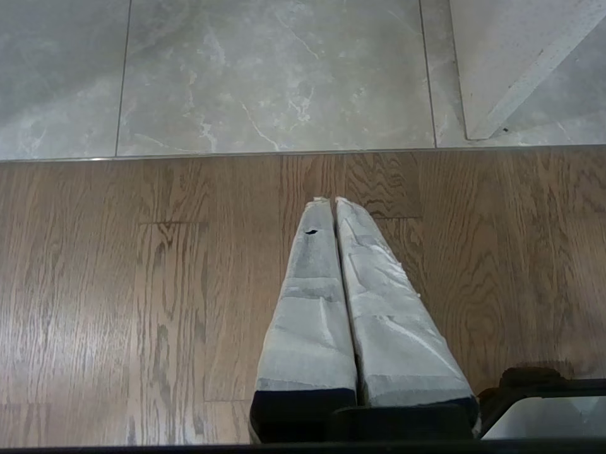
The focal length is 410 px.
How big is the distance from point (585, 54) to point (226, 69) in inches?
28.25

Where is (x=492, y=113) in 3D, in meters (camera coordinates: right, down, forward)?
(0.313, -0.189, 0.687)

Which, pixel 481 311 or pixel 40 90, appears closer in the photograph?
pixel 481 311

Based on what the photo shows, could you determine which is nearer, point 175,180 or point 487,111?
point 487,111

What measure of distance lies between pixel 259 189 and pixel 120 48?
1.400 feet

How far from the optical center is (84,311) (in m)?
0.701

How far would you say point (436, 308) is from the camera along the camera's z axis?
0.706 metres

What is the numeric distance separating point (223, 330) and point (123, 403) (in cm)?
20.0

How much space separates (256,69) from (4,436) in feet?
2.587

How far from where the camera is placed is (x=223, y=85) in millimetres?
816

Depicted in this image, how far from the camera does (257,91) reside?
81.2 cm

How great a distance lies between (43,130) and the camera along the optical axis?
789 millimetres

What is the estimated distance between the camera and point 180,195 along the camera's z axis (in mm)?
756

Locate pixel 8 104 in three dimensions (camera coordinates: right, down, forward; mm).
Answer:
(-586, -244, 804)

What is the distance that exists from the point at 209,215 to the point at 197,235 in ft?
0.135

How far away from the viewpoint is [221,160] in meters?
0.774

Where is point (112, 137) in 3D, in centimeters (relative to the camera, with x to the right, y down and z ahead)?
(-36.8, -17.3, 78.6)

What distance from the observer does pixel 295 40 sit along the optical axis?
2.764 feet

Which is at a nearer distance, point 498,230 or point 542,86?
point 498,230

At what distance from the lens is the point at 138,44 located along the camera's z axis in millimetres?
841

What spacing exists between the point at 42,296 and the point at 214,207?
338 millimetres
